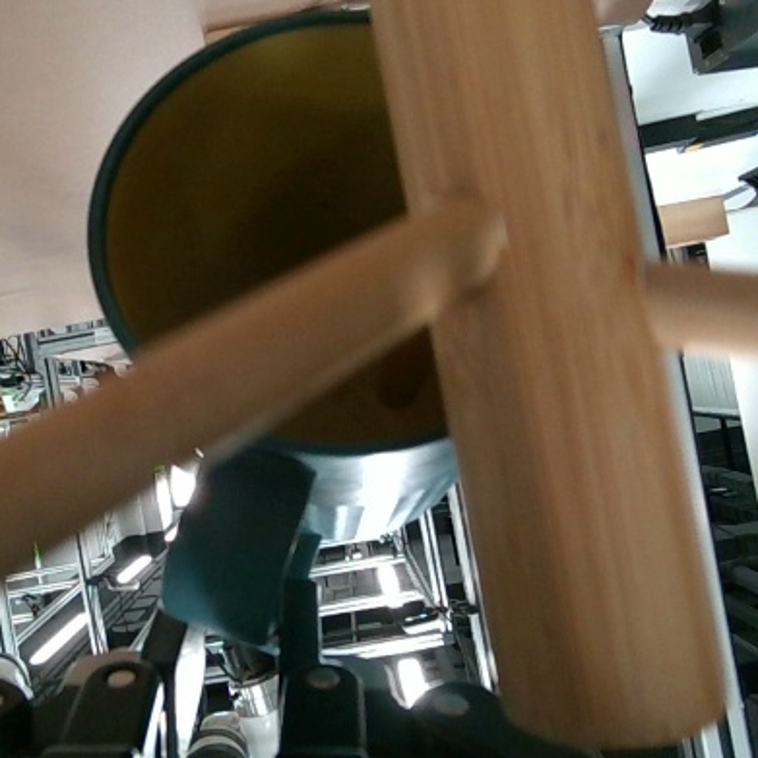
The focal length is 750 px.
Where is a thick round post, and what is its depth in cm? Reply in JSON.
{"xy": [598, 598], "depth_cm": 7.5}
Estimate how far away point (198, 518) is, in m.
0.125
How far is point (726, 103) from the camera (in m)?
0.977
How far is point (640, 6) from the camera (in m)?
0.589
